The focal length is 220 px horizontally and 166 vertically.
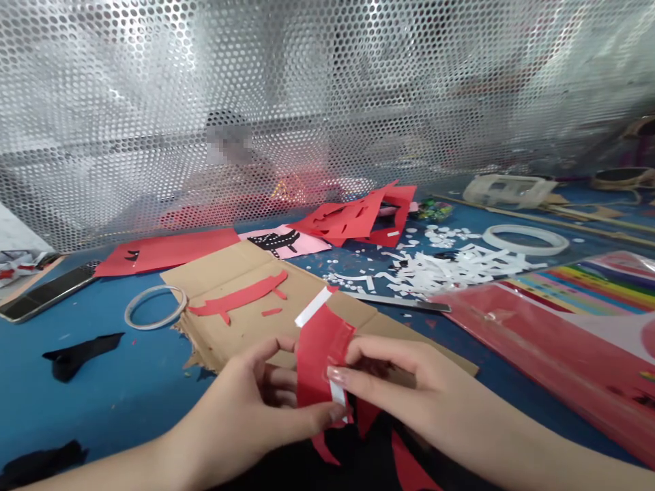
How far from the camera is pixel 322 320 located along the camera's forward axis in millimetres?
168

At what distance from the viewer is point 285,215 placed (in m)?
0.548

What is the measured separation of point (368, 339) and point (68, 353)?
334mm

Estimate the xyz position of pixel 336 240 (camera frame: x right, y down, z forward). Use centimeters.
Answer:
(1.4, -1.3, 41.9)

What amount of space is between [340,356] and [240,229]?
42.1 centimetres

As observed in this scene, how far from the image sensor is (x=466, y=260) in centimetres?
39.5

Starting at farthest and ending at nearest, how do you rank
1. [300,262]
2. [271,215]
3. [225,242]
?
1. [271,215]
2. [225,242]
3. [300,262]

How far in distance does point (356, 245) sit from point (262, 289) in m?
0.213

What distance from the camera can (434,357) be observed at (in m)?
0.157

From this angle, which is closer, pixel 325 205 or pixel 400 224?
pixel 400 224

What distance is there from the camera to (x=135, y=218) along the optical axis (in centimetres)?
41.2

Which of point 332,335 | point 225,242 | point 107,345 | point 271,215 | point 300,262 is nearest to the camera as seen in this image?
point 332,335

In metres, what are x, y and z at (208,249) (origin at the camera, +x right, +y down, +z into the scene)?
(-0.234, 0.012, 0.390)

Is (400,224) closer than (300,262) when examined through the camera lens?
No

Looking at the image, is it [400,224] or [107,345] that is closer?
[107,345]

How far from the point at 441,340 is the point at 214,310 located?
0.258 m

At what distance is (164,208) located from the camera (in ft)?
1.447

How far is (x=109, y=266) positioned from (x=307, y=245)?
0.393 m

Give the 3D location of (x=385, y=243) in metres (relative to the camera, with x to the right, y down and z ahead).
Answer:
(0.097, -0.006, 0.436)

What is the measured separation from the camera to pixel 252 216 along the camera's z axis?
0.524 metres

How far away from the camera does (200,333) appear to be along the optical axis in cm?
22.9

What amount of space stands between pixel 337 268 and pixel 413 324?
0.135 m

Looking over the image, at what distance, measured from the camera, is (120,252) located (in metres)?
0.363
